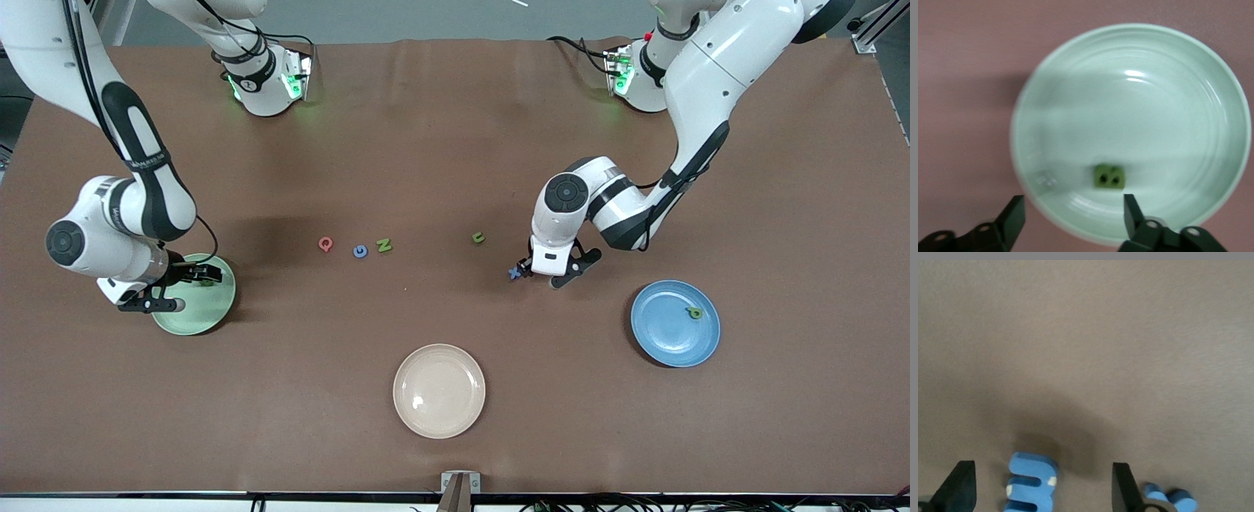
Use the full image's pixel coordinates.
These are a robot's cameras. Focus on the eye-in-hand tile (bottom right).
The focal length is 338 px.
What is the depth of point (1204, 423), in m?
0.165
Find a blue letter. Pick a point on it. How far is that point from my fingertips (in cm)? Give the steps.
Where the fingertips would meet: at (1042, 489), depth ≈ 16.4 cm
Blue letter: at (1030, 493), depth ≈ 16.3 cm
Ahead = object depth - fingertip depth = 16.3 - 16.4 = -0.1 cm
Right of the fingertips ≈ -0.6 cm
Down from the fingertips ≈ 0.2 cm
Distance = √(ahead² + right² + down²) = √((-0.1)² + (-0.6)² + 0.2²) = 0.6 cm
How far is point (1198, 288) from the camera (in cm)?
15.7
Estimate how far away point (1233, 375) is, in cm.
16.2
